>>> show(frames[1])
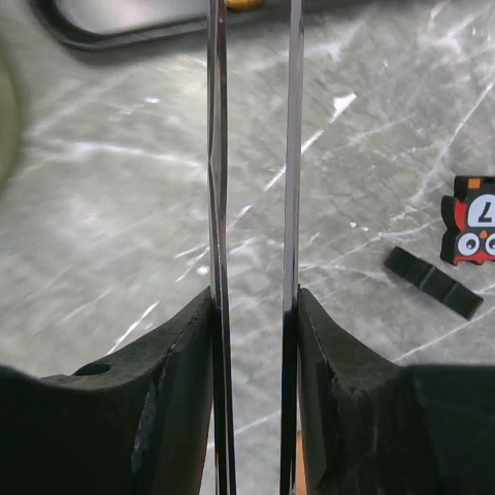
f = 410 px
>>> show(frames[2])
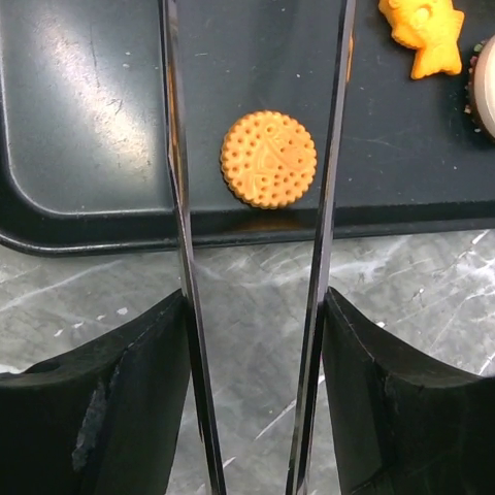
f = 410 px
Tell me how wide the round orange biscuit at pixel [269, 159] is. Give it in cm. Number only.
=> 5
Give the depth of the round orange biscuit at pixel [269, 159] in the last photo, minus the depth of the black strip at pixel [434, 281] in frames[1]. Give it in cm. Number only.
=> -7
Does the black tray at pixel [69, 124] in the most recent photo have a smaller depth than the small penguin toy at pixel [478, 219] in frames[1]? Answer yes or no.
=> Yes
